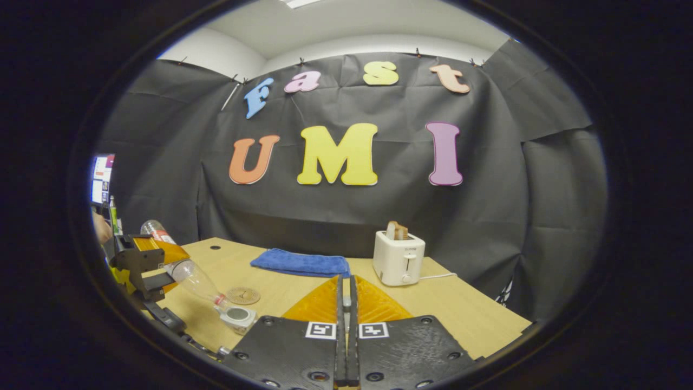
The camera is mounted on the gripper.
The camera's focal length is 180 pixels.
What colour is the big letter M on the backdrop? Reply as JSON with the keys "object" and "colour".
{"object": "letter M", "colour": "yellow"}
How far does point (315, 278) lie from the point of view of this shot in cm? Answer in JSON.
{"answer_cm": 50}
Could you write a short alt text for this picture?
A fisheye view of a gripper over a wooden table with a toaster, a blue cloth and clear bottles, in front of a black backdrop that reads "Fast UMI".
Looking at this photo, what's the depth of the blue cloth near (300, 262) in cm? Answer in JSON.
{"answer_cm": 58}
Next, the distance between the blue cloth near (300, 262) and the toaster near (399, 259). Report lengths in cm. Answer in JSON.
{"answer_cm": 36}
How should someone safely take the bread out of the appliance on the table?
Let it pop up and cool a little, then lift the bread by its top edge without touching the hot slots or putting metal inside.
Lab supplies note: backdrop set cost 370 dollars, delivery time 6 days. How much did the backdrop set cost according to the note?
The backdrop set cost 370 dollars.
